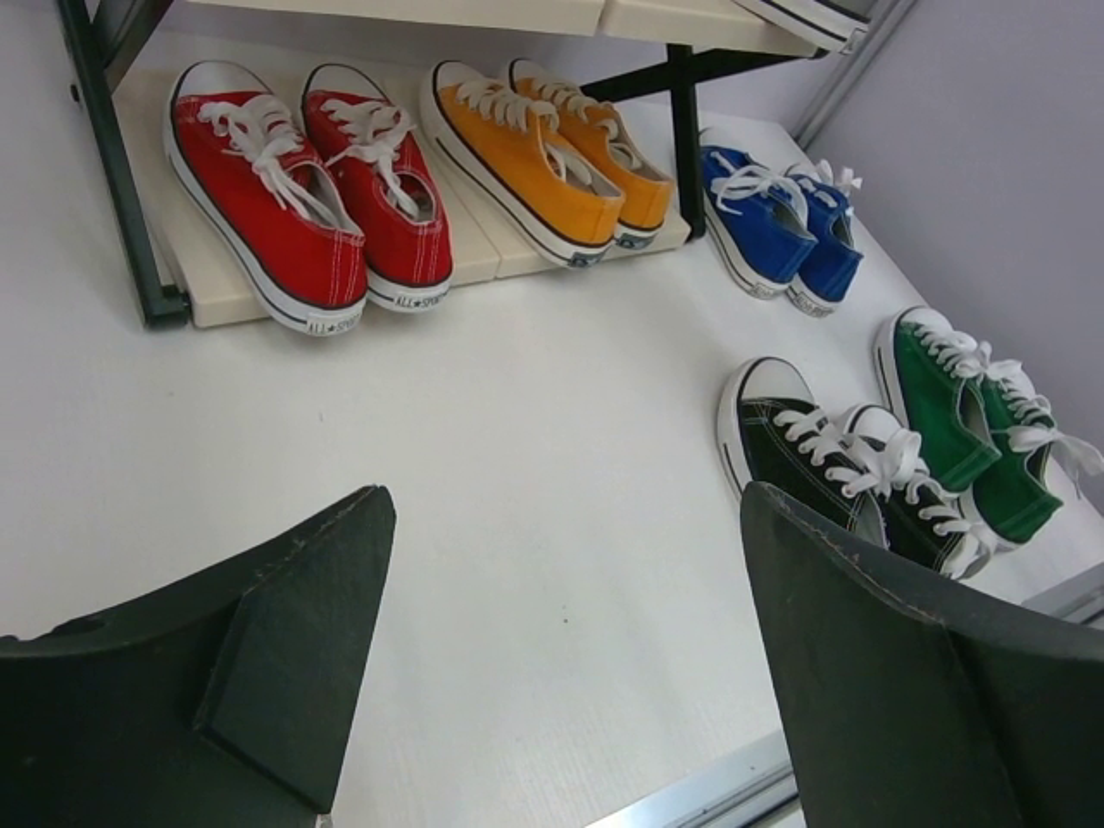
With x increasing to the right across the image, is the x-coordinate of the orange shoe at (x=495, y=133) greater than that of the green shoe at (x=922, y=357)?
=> No
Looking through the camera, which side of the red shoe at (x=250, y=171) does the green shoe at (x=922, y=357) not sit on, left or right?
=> Left
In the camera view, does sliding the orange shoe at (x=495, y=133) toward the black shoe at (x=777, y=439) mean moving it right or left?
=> Right
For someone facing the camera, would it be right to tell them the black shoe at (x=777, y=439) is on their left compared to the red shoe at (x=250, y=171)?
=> Yes
